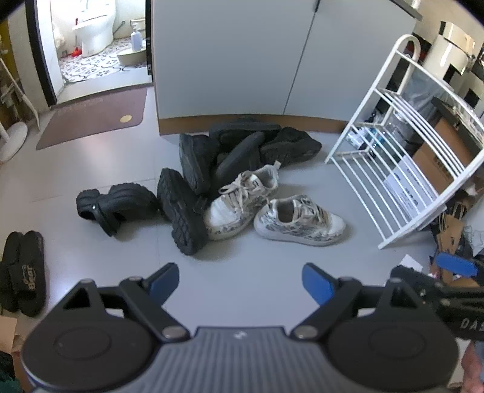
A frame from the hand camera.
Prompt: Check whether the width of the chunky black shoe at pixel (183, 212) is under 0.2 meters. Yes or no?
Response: yes

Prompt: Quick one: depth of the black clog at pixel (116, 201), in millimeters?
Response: about 518 millimeters

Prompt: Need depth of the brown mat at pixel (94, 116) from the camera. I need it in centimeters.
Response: about 83.8 centimeters

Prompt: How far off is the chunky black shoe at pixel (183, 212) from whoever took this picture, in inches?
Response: about 21.0 inches

